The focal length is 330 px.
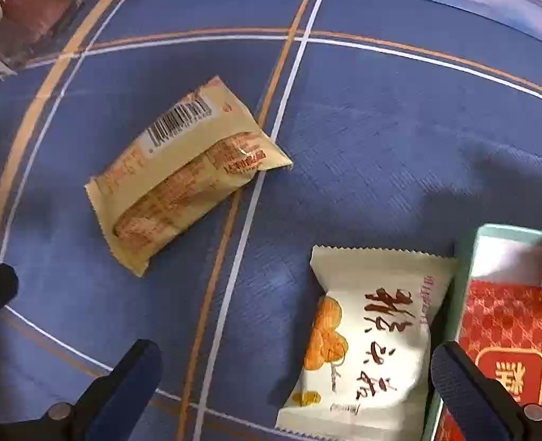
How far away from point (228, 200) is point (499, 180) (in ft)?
0.48

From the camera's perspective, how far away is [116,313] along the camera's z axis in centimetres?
16.5

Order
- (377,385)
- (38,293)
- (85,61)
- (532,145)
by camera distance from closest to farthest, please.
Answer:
(377,385)
(532,145)
(38,293)
(85,61)

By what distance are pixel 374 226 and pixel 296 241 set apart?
0.126 feet

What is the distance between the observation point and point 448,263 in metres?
0.12

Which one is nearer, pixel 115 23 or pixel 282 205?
pixel 282 205

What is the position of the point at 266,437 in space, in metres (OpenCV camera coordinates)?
(-0.004, 0.106, 0.134)

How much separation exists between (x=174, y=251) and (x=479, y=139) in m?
0.18

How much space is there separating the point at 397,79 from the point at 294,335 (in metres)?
0.15

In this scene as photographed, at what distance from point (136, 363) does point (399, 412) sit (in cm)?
10.8

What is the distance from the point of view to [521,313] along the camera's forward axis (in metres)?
0.10

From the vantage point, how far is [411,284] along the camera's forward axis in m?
0.12

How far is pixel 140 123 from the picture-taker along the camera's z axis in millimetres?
194

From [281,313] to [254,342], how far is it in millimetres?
19

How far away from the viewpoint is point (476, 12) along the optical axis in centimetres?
17.1

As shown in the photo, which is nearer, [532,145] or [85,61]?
[532,145]

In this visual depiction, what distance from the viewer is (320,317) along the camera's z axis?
127 mm

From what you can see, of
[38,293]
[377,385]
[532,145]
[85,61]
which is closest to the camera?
[377,385]

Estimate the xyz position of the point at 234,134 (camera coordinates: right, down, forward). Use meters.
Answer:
(-0.017, -0.039, 0.143)

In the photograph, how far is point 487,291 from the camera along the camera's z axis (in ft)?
0.40

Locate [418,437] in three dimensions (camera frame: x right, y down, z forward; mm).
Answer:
(64, 95, 109)

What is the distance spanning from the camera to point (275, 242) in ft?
0.52

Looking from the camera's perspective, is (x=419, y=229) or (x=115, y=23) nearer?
(x=419, y=229)
